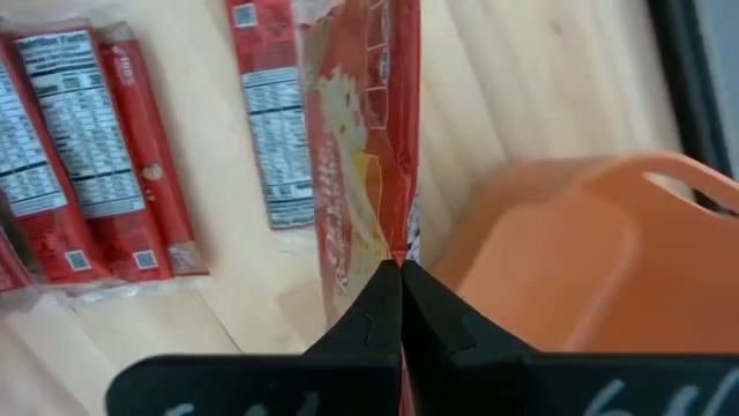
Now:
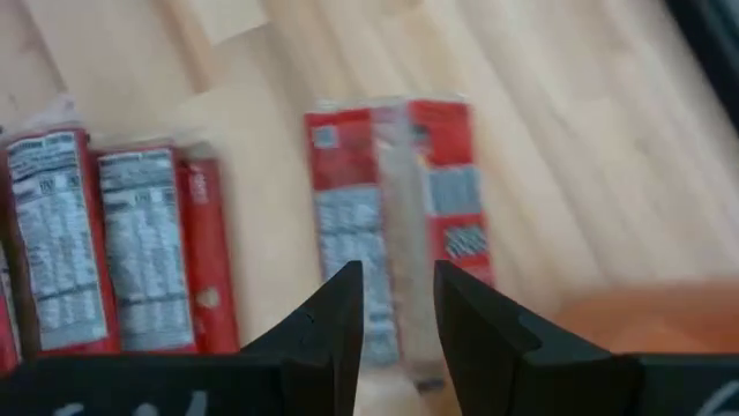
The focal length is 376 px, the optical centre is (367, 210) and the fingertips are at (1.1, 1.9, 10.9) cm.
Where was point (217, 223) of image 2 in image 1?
[149, 104]
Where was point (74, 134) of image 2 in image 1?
out of view
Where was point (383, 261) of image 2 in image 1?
[306, 137]
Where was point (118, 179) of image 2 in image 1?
[41, 62]
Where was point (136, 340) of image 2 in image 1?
[95, 207]
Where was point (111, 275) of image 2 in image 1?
[59, 154]
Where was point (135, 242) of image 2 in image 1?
[74, 124]
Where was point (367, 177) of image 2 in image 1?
[289, 58]
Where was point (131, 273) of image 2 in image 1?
[76, 152]
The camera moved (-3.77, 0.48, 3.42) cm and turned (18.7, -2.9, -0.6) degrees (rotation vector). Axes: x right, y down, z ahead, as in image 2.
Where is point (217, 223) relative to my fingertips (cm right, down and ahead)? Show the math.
Same point in image 1: (149, 104)
Lens distortion: small
With the camera's turn undone = (149, 104) rotated by (-18.7, 2.9, 0.6) degrees = (182, 229)
Parallax in x = 182 − 217 = -35 px
Pixels from centre = 182 − 367 = -185 px
Depth = (focal length × move right − pixels from centre × move ahead) / parallax = (376 × (-3.77) − (-185) × 3.42) / (-35) = (-1417.52 − (-632.7)) / (-35) = -784.82 / (-35) = 22.4 cm
Right of the camera = (x − centre x) × depth / focal length = (217 − 367) × 22.4 / 376 = -8.9 cm
Down from the camera = (y − centre y) × depth / focal length = (223 − 210) × 22.4 / 376 = 0.8 cm
Offset = (right, down, depth) − fingertips = (-8.9, 0.8, 22.4) − (1.1, 1.9, 10.9) = (-10.0, -1.1, 11.5) cm
Between the fingers? no
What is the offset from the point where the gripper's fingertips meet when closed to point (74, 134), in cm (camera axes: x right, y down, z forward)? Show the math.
Same point in image 1: out of view, so can't triangulate
Estimated depth ≈ 20.0 cm
Right of the camera ≈ -15.8 cm
Down from the camera ≈ -4.1 cm
Offset = (right, down, depth) − fingertips = (-15.8, -4.1, 20.0) − (1.1, 1.9, 10.9) = (-16.9, -6.0, 9.1) cm
Between the fingers? no
